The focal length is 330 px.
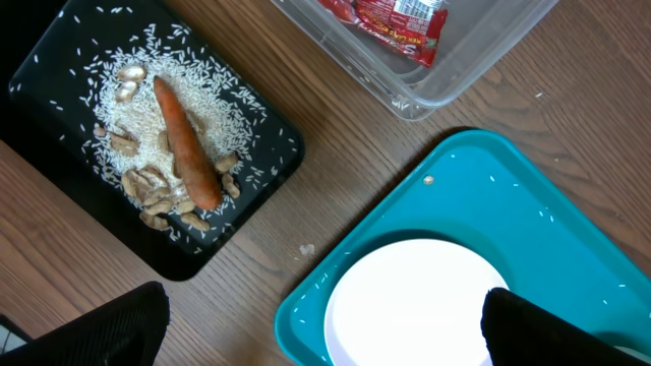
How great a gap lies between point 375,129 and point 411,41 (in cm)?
8.2

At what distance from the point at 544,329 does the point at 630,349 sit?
0.40 metres

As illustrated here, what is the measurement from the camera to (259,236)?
336 millimetres

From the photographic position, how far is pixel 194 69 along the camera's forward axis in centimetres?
30.4

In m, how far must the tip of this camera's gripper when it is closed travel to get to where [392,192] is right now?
0.22

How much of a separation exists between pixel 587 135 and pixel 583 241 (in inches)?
4.03

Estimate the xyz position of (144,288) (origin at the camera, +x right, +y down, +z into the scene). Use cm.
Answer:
(-4.8, 2.8, 8.7)

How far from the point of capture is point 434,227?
32.3 centimetres

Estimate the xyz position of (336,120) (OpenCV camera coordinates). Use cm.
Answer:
(0.9, -6.0, 31.2)

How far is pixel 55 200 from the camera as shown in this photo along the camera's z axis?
0.34 meters

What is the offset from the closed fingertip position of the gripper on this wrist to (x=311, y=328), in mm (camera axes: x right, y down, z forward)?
(-15, 119, 253)

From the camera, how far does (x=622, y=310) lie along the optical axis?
1.087 feet

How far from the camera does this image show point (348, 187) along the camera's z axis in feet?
1.06

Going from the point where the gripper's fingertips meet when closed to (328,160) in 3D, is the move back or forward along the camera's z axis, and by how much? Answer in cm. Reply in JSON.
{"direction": "forward", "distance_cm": 22.4}

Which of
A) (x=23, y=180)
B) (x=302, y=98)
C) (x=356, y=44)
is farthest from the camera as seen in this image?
(x=23, y=180)

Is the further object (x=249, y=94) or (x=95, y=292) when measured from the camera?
(x=95, y=292)

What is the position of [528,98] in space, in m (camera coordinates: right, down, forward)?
(0.186, -0.079, 0.302)

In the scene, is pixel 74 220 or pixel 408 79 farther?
pixel 74 220

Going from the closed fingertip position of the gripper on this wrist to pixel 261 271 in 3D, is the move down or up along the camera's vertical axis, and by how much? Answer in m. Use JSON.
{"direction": "down", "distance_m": 0.057}

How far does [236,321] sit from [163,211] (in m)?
0.14

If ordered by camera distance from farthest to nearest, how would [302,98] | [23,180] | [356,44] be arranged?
[23,180], [302,98], [356,44]

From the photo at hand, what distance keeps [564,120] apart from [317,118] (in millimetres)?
229

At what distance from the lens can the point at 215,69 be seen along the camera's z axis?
30.3cm

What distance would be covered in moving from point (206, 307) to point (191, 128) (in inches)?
7.44

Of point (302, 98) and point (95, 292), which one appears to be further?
point (95, 292)

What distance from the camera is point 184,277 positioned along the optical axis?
312 millimetres

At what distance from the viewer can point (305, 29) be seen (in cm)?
29.7
